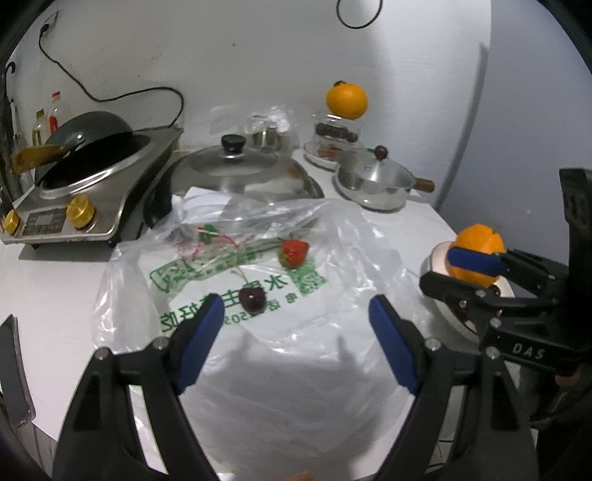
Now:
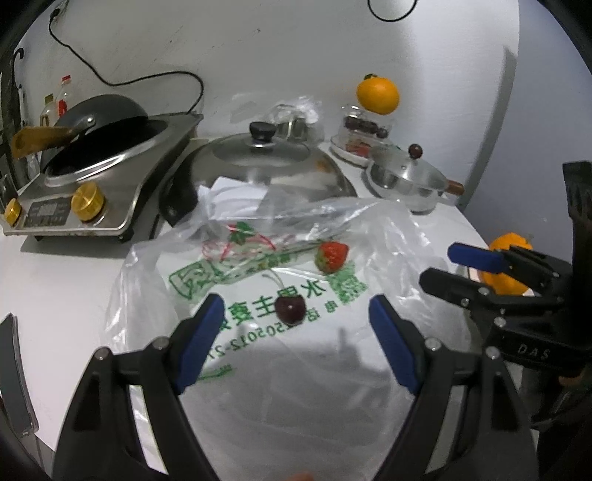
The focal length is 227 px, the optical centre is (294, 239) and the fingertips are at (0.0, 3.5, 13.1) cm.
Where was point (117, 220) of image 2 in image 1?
[106, 227]
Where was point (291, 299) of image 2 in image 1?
[252, 290]
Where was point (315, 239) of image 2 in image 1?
[274, 238]
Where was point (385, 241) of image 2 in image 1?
[339, 237]
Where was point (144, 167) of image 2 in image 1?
[130, 180]
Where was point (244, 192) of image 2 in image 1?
[210, 199]
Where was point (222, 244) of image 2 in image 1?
[194, 245]
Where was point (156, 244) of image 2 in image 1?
[136, 244]
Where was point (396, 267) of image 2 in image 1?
[353, 261]
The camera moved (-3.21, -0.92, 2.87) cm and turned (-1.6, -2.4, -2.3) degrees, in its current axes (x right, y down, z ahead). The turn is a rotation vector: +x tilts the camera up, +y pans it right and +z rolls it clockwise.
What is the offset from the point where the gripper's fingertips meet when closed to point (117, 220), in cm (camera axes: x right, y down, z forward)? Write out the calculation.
Same point in image 1: (106, 227)
Lens distortion: too large to triangulate
Depth by eye ~ 17.3 cm
Right of the camera ~ -17.5 cm
Down from the camera ~ -1.9 cm
Offset = (right, down, depth) - fingertips = (-17.5, -1.9, 17.3) - (0.0, 3.5, 13.1) = (-17.5, -5.4, 4.2) cm
Between the fingers? no
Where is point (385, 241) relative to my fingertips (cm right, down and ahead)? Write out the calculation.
Same point in image 1: (339, 237)
Lens distortion: too large to triangulate
Depth by eye ~ 21.8 cm
Right of the camera ~ 9.2 cm
Down from the camera ~ 0.2 cm
Offset = (right, down, depth) - fingertips = (9.2, 0.2, 21.8) - (0.0, 3.5, 13.1) = (9.2, -3.3, 8.7) cm
Between the fingers? no
